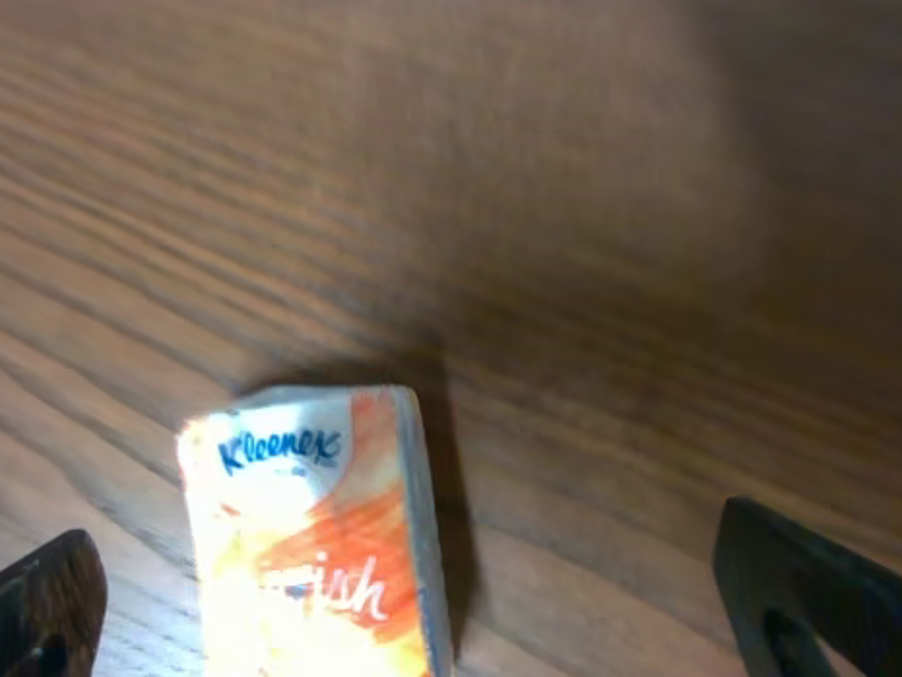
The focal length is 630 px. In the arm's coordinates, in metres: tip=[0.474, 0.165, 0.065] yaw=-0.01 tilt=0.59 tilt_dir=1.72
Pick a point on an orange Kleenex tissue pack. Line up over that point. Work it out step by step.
Orange Kleenex tissue pack: at (303, 462)
Where the gripper would land: (410, 532)
Offset right in the image ~ -0.024 m
Offset up in the image ~ 0.015 m
Image right, in the arm's axes = (cos(yaw), sin(yaw)) = (cos(-0.01), sin(-0.01)) = (1.000, -0.010)
Image up, in the arm's axes = (-sin(yaw), cos(yaw)) = (0.010, 1.000)
Move = offset right * image right + offset up * image up = -0.024 * (1.000, -0.010) + 0.015 * (0.010, 1.000) = (-0.024, 0.015) m
Goal = tip + move = (0.474, 0.165) + (-0.024, 0.015) = (0.450, 0.180) m
Length of the move = sqrt((-0.024)**2 + 0.015**2) = 0.028 m
Lined up to begin with (within 0.02 m)? 0.028 >= 0.02, so no
